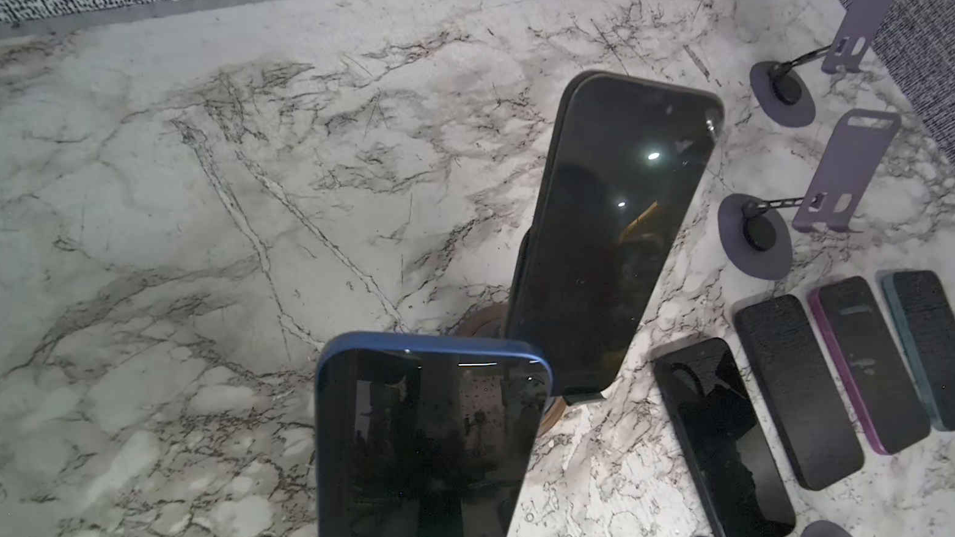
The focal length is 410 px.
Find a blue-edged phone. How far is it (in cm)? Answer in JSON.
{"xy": [427, 406], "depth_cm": 11.9}
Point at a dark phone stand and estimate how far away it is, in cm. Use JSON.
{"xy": [753, 231], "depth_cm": 37.3}
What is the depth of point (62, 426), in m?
0.219
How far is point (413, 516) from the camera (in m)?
0.141
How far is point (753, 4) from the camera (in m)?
0.471
